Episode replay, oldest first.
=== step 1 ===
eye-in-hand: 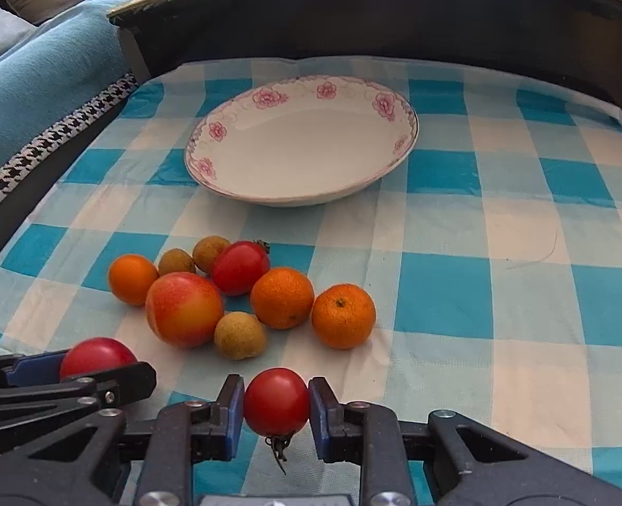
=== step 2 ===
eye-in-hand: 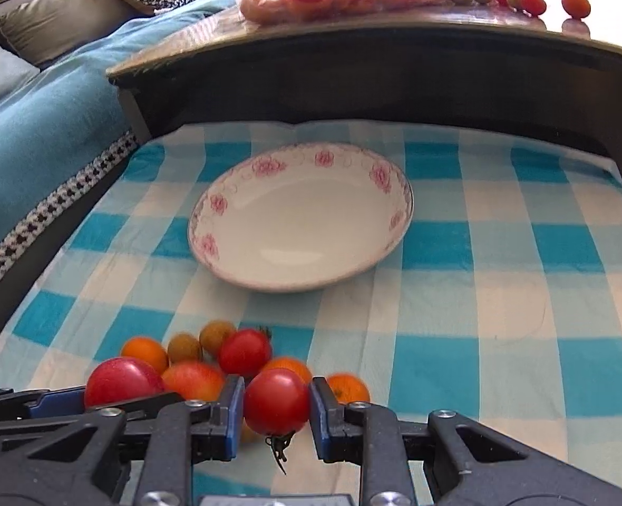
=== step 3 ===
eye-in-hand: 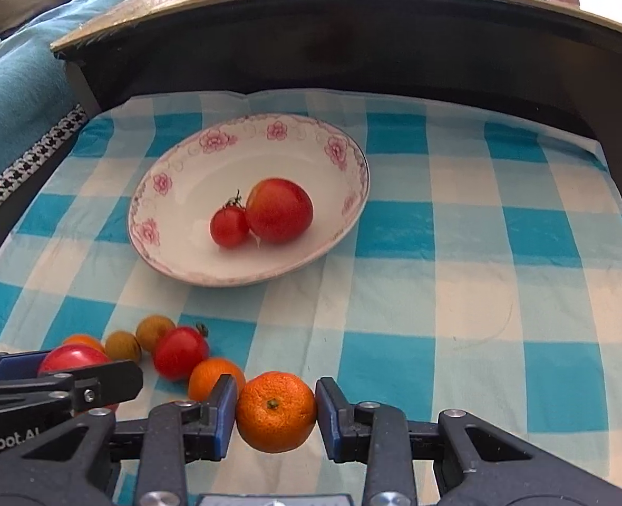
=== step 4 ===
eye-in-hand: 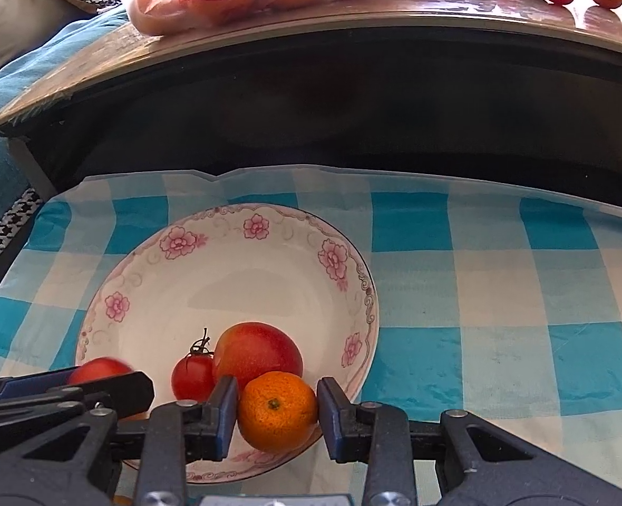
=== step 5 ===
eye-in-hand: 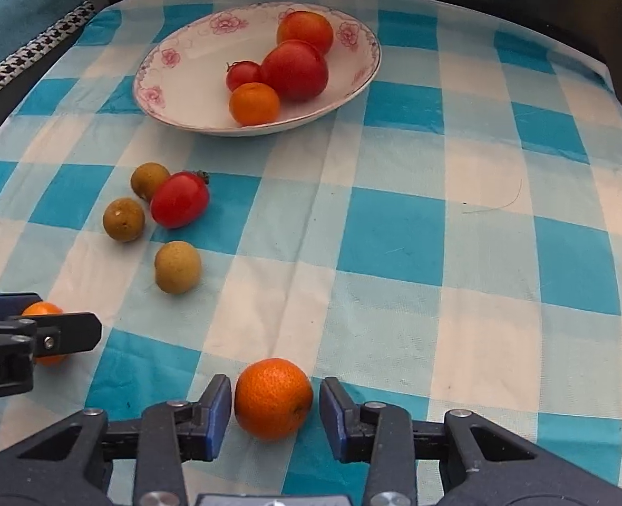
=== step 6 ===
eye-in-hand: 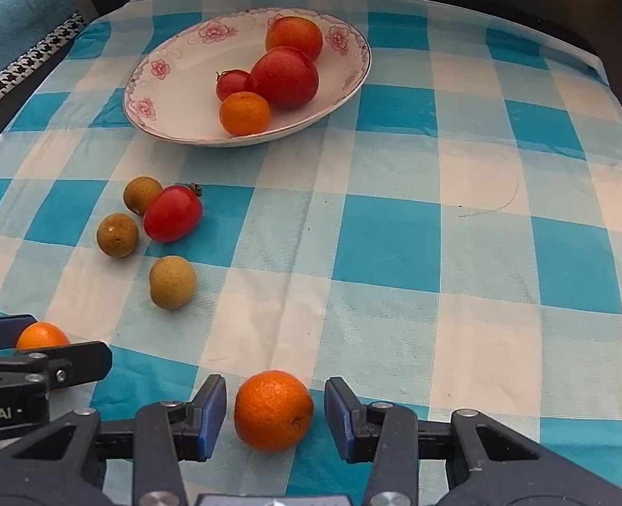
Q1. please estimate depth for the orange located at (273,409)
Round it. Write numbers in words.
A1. thirteen centimetres

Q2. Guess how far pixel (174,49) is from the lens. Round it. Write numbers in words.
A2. thirty centimetres

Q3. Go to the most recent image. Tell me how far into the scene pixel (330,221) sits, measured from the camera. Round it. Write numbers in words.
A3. twenty-two centimetres

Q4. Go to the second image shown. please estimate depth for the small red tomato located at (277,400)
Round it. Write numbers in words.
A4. twelve centimetres

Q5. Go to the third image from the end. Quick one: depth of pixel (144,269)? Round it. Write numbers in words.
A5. twenty-six centimetres

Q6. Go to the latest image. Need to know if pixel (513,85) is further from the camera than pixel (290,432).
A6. yes

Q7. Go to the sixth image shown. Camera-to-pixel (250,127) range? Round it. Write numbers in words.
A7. twenty-four centimetres

